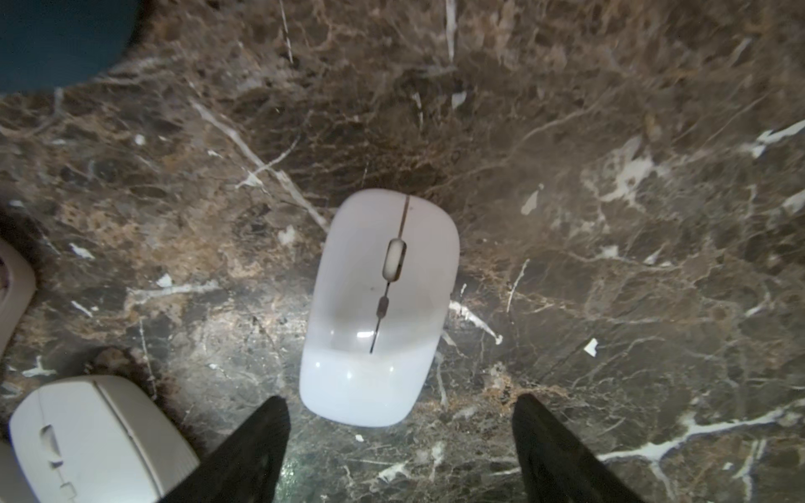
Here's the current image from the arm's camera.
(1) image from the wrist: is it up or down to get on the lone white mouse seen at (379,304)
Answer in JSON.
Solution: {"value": "up"}
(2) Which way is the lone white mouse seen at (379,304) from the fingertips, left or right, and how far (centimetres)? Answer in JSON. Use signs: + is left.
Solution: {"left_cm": 0.9}
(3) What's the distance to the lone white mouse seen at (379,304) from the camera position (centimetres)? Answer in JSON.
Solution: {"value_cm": 11.2}
